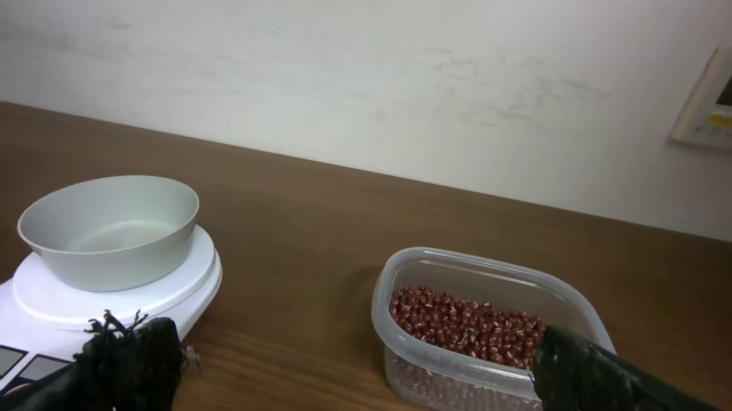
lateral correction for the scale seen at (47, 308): left
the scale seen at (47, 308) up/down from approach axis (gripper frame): 105 mm down
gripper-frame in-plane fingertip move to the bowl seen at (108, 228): 232 mm to the left; 87 mm down
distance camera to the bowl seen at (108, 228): 334 mm
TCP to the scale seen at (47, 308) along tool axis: 133 mm
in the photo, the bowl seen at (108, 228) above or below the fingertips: above
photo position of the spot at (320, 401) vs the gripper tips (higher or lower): lower
